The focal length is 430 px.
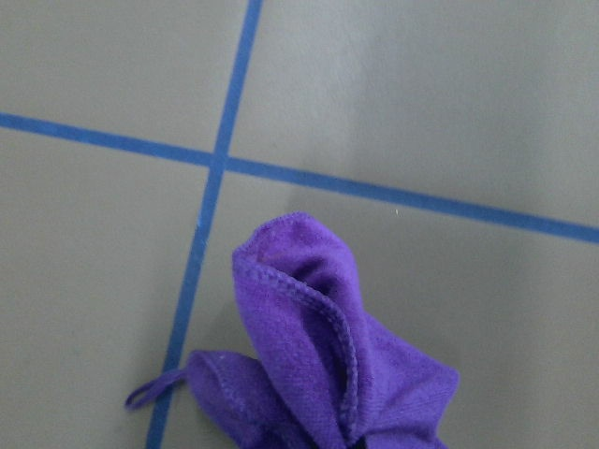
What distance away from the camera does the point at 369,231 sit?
28.1 cm

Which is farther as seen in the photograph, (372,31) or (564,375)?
(372,31)

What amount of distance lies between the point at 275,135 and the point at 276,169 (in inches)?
0.94

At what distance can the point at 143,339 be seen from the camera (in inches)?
11.01

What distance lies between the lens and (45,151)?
0.30 meters

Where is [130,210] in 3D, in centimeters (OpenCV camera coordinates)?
(-11.4, -0.9, 29.0)

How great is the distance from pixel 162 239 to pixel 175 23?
0.15 meters

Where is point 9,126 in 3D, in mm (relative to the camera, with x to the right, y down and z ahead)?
(-204, -68, 302)

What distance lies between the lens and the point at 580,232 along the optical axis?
0.27 metres

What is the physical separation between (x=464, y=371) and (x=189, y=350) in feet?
0.57

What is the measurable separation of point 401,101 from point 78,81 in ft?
0.74

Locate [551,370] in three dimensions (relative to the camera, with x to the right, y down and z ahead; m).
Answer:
(0.154, 0.091, 0.264)

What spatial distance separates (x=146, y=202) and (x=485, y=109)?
234mm

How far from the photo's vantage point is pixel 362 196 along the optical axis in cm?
28.4

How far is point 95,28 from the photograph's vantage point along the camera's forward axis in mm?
307

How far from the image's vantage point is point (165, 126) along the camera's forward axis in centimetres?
29.6

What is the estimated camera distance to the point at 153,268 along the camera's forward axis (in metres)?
0.28

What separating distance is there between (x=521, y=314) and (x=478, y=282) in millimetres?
32

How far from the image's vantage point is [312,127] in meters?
0.29

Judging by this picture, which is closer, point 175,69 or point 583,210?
point 583,210
